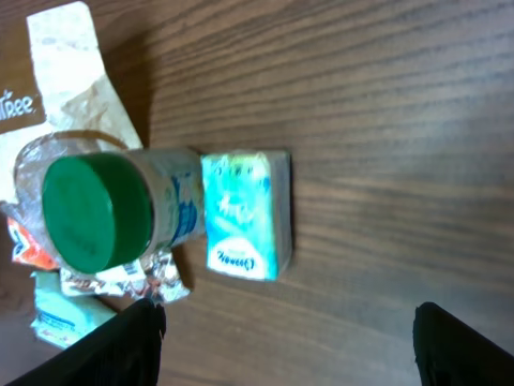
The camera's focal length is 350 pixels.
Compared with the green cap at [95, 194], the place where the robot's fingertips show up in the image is lower.
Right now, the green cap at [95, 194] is 13 cm from the gripper tips.
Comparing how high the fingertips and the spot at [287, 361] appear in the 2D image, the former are higher.
